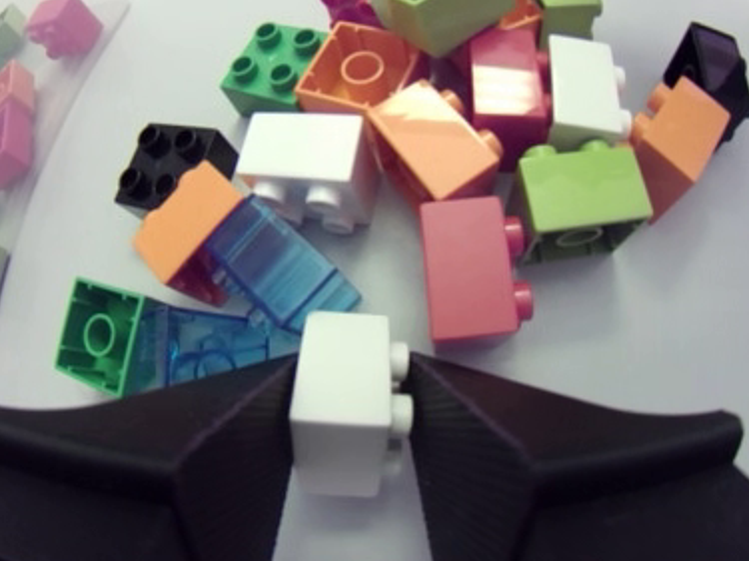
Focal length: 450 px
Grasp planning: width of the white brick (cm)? I'd put it at 2 cm.
